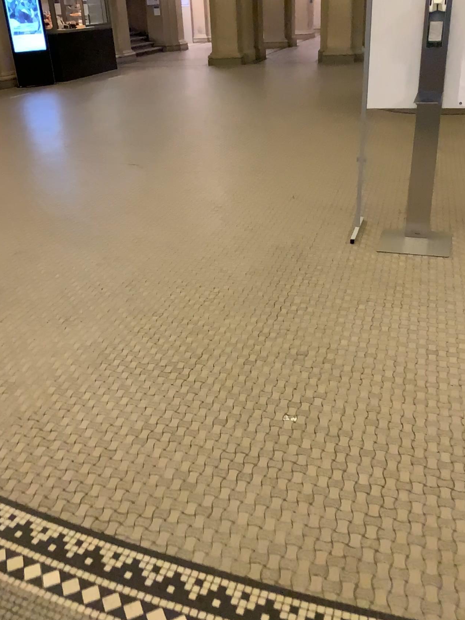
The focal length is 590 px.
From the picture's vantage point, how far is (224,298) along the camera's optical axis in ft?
9.67

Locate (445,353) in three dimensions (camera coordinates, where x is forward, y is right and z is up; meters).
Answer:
(2.39, 0.87, -0.18)

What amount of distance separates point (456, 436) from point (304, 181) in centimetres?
298

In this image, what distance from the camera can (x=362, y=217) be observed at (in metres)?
3.82

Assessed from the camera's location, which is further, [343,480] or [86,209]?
[86,209]

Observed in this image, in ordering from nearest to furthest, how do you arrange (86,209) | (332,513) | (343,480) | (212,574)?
(212,574)
(332,513)
(343,480)
(86,209)

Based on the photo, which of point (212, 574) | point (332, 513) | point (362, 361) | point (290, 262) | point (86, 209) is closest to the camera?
point (212, 574)

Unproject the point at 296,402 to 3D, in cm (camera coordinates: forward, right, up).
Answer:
(215, 23, -34)

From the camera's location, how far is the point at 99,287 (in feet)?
10.3

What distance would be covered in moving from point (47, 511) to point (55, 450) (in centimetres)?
27

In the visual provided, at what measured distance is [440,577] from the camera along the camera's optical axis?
1.48 m

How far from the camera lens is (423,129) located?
3.22 m

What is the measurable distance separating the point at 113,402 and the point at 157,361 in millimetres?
308

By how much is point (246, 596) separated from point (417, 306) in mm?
1710

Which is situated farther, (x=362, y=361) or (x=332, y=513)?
(x=362, y=361)

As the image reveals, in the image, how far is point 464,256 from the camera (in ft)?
10.6

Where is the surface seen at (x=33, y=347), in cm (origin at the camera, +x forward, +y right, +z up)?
(259, -88, -17)

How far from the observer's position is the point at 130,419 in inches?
83.2

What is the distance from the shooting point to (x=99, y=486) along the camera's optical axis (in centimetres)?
183

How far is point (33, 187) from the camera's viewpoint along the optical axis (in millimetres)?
4876

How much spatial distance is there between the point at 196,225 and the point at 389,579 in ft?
9.12

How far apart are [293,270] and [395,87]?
1.14 metres

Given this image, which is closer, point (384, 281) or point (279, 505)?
point (279, 505)
